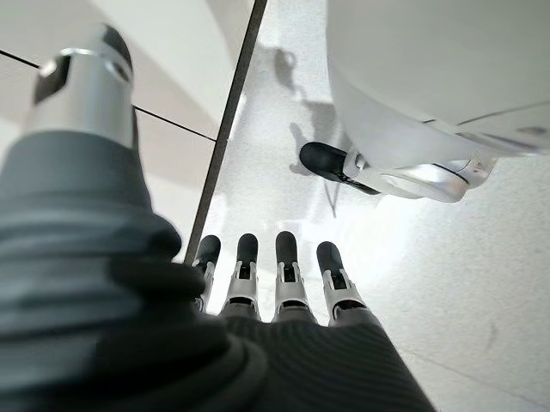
Q1. Find the distance between the surface at (473, 357) and the camera. (Unit: inches) No need to be exact. Reply in plain English.
A1. 18 inches, roughly.

Q2. Find the distance between the surface at (258, 106) and the camera. (Unit: inches) No need to be exact. Reply in plain English.
A2. 23 inches, roughly.

Q3. Find the distance between the surface at (438, 378) and the camera. (Unit: inches) No need to be exact. Reply in plain English.
A3. 19 inches, roughly.

Q4. Find the distance between the surface at (286, 49) and the camera. (Unit: inches) No need to be exact. Reply in plain English.
A4. 22 inches, roughly.

